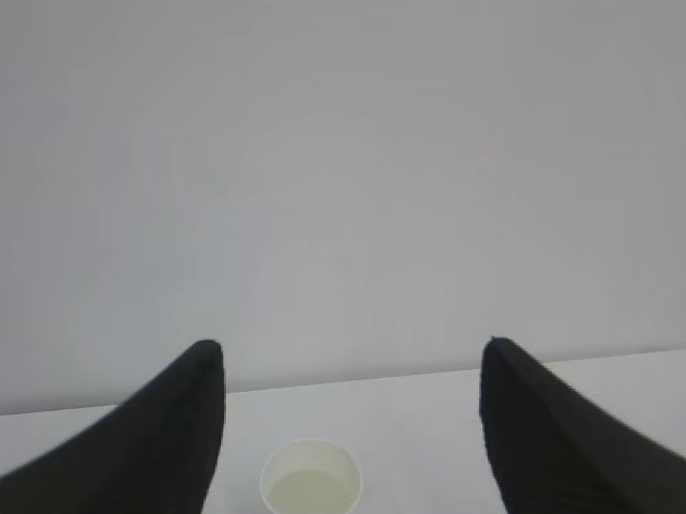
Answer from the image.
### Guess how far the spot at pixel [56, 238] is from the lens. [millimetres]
484

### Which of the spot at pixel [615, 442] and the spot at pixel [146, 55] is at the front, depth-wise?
spot at pixel [615, 442]

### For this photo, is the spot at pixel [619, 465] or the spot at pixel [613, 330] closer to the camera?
spot at pixel [619, 465]

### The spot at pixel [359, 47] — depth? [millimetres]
456

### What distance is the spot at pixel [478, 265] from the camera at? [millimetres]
569

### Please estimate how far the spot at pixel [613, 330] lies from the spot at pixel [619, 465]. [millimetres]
635

